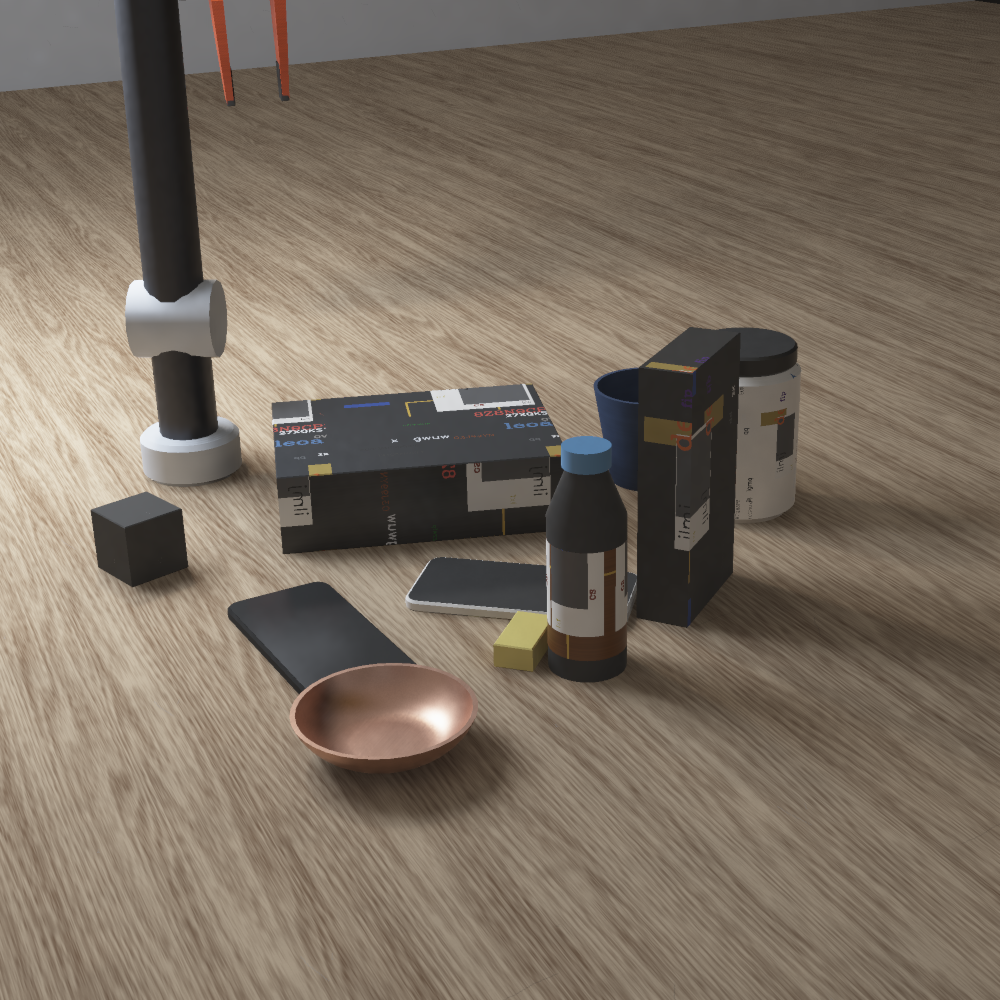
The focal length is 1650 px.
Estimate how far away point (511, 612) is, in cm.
109.0
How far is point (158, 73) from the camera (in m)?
1.213
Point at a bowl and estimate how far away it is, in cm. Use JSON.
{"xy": [384, 716], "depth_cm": 97.5}
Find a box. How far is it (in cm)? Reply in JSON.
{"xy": [413, 467], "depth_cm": 118.6}
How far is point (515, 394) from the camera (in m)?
1.323
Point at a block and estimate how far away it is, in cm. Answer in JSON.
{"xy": [139, 538], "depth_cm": 114.6}
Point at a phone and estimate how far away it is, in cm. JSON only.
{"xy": [311, 633], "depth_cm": 106.6}
